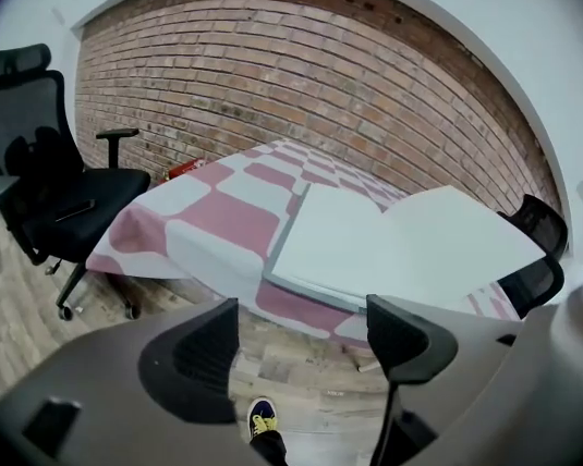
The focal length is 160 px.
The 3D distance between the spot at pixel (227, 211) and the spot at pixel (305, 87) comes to 61 centimeters.
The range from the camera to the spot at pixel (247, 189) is 20 centimeters.
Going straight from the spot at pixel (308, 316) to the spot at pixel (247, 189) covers 16 centimeters.
